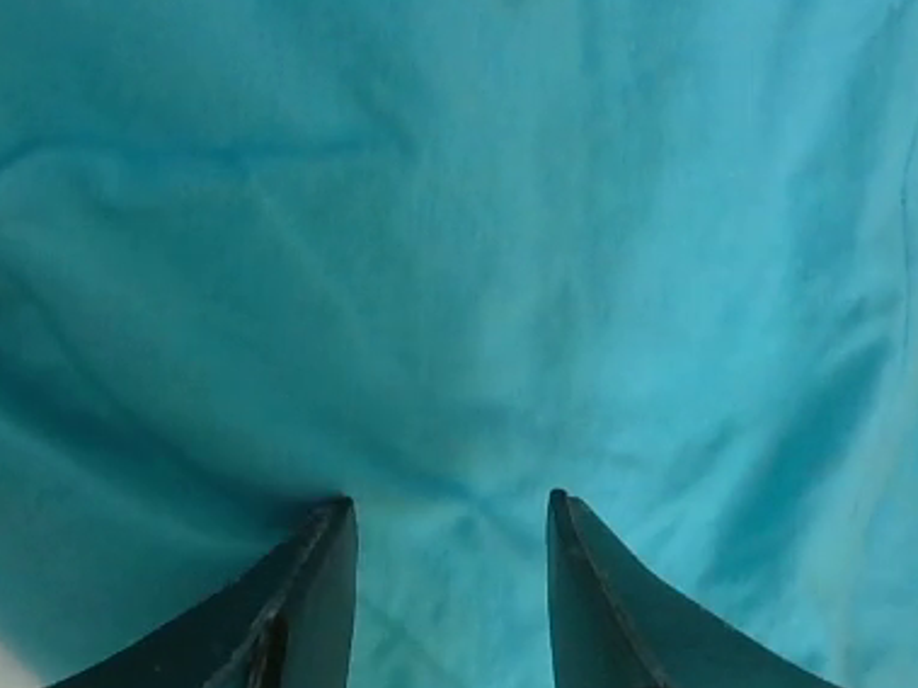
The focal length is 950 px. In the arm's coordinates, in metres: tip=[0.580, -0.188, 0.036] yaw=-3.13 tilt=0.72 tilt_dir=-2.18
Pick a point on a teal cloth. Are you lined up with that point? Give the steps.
Teal cloth: at (161, 182)
Spot straight below the gripper: (433, 510)
Error right in the image: about -0.037 m
Error up in the image: about 0.053 m
Image right, in the arm's axes = (cos(yaw), sin(yaw)) = (cos(-3.13), sin(-3.13)) = (-1.000, -0.012)
Image up, in the arm's axes = (-sin(yaw), cos(yaw)) = (0.012, -1.000)
Move = error right * image right + error up * image up = -0.037 * (-1.000, -0.012) + 0.053 * (0.012, -1.000) = (0.038, -0.053) m
New position = tip + move = (0.580, -0.188) + (0.038, -0.053) = (0.618, -0.241) m
Length of the move = sqrt(0.038^2 + (-0.053)^2) = 0.065 m
Lined up (within 0.02 m)? 0.065 >= 0.02, so no
